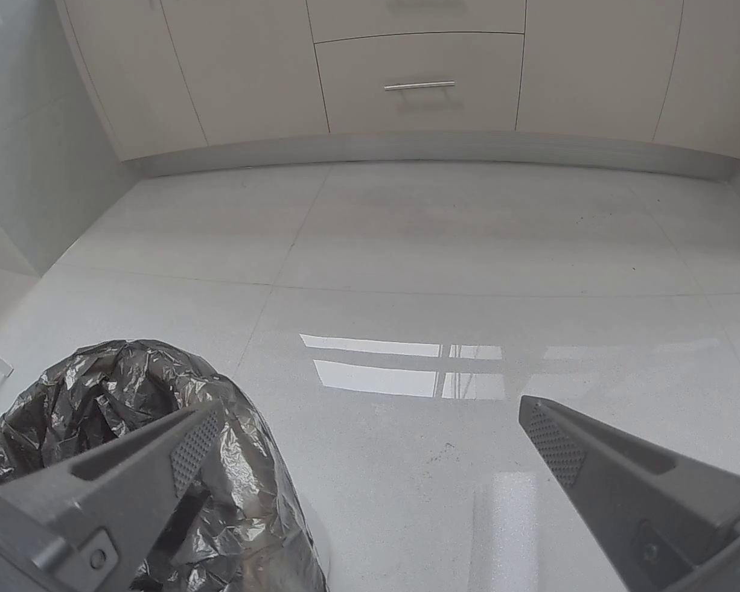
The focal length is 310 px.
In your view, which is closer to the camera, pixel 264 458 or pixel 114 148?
pixel 264 458

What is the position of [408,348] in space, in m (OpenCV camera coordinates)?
(0.054, 0.075, 0.443)

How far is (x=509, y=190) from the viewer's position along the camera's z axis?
0.66 metres

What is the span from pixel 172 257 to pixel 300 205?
0.32m

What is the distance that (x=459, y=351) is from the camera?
1.412ft

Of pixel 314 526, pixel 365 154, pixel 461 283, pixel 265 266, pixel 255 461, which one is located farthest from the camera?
pixel 365 154

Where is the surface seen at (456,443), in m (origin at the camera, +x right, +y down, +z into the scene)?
(0.101, 0.176, 0.352)

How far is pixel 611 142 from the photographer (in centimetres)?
61.7

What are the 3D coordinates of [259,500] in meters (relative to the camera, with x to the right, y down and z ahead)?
(-0.045, 0.088, 0.118)

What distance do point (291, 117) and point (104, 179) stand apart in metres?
0.71

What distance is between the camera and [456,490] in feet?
1.05

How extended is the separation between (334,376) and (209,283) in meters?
0.32

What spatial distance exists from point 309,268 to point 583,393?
1.565 feet

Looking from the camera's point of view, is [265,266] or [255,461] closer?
[255,461]

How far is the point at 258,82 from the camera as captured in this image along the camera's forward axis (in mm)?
616

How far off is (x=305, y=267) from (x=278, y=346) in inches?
6.54

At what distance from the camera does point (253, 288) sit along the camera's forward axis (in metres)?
0.55

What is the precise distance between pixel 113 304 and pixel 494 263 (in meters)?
0.77

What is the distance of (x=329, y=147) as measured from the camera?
78.6 cm

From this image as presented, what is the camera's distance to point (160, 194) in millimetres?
852

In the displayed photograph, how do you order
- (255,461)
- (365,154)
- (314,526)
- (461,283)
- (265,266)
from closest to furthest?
(255,461), (314,526), (461,283), (265,266), (365,154)

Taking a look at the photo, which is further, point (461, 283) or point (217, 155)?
point (217, 155)

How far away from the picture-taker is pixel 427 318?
0.47m
